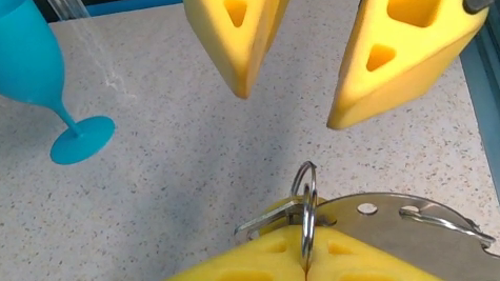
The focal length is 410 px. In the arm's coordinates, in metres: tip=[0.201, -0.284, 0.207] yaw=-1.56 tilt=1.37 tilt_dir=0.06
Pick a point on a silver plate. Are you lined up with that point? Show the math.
Silver plate: pixel (471, 264)
Going straight down, the gripper lands at: (307, 252)
Error right in the picture ≈ 0.038 m
Error up in the picture ≈ 0.007 m (as if seen from straight overhead; perspective puts the point's pixel below the landing spot)
Picture right, in the arm's axes = (cos(yaw), sin(yaw)) = (cos(-1.56), sin(-1.56)) = (0.011, -1.000)
Picture up, in the arm's axes = (-sin(yaw), cos(yaw)) = (1.000, 0.011)
Move = error right × picture right + error up × picture up = 0.038 × (0.011, -1.000) + 0.007 × (1.000, 0.011) = (0.007, -0.038) m
New position = tip + move = (0.201, -0.284) + (0.007, -0.038) = (0.208, -0.322) m
Length of the move = √(0.007² + (-0.038)²) = 0.039 m
Lined up (within 0.02 m)? 0.039 ≥ 0.02, so no
